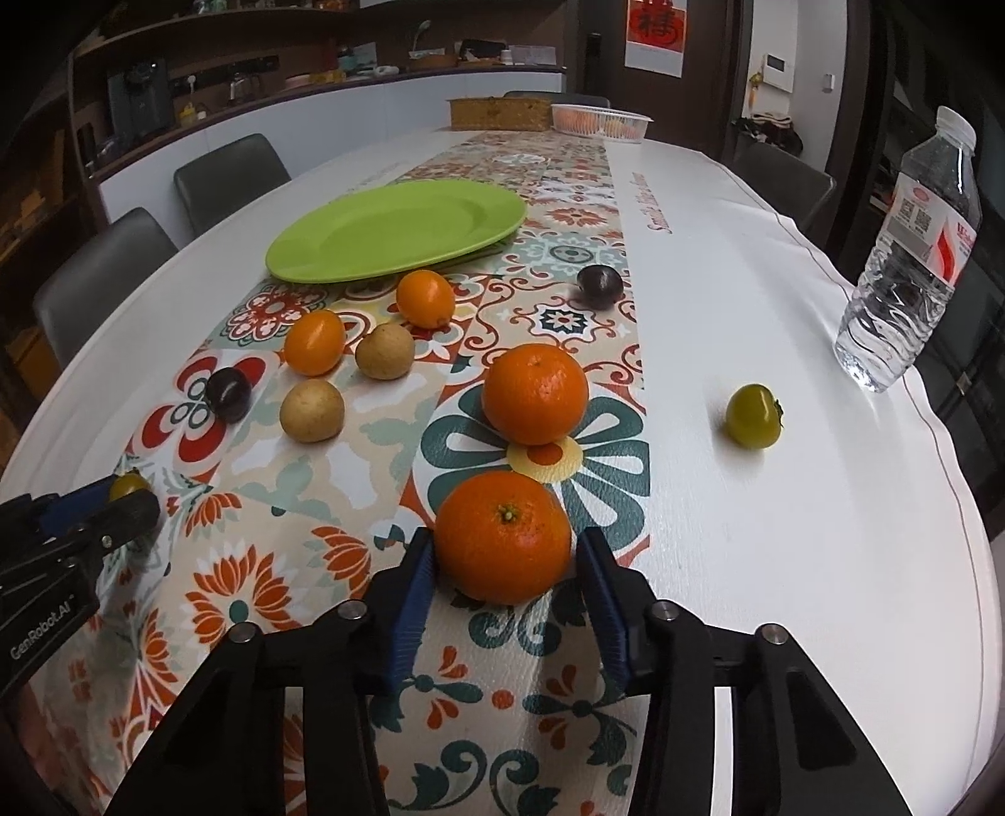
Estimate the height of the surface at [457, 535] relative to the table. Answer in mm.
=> 27
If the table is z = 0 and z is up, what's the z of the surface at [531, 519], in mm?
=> 31
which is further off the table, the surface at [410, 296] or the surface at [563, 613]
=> surface at [410, 296]
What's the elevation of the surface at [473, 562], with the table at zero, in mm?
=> 25
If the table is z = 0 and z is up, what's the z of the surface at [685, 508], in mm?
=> 0
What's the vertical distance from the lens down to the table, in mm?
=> 126
